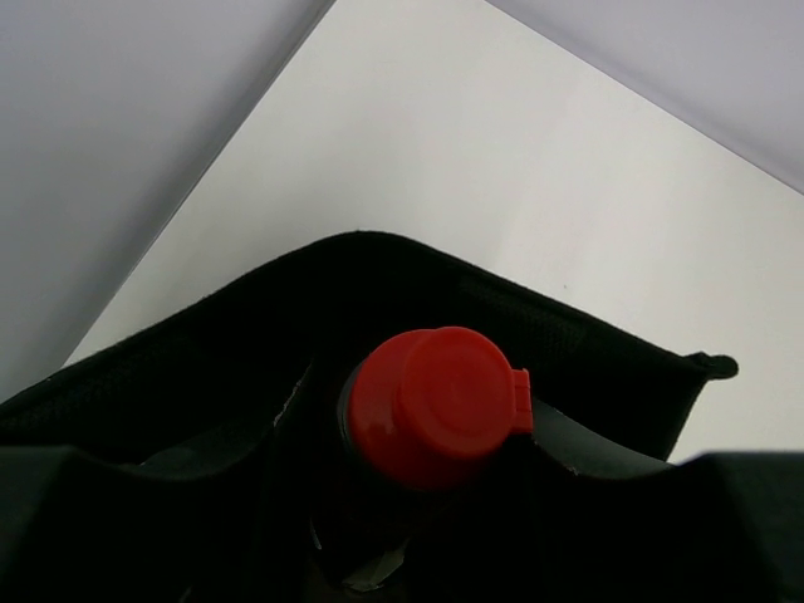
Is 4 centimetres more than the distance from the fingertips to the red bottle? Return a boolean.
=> False
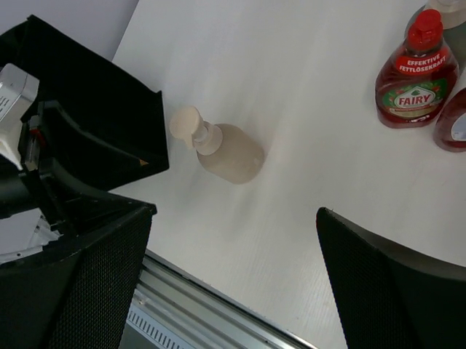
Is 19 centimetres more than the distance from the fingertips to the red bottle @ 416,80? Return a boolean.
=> False
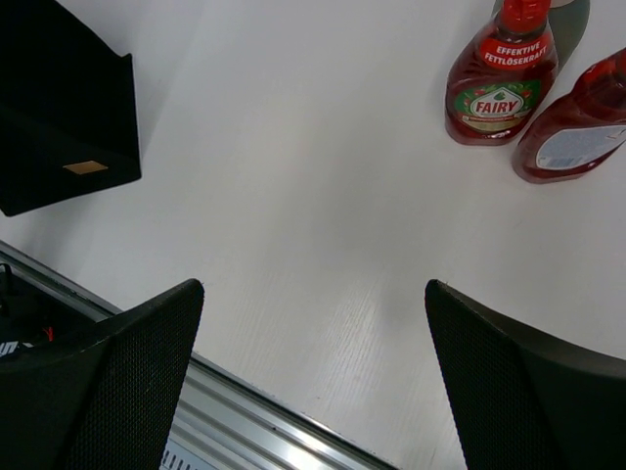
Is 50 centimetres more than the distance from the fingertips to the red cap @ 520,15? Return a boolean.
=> True
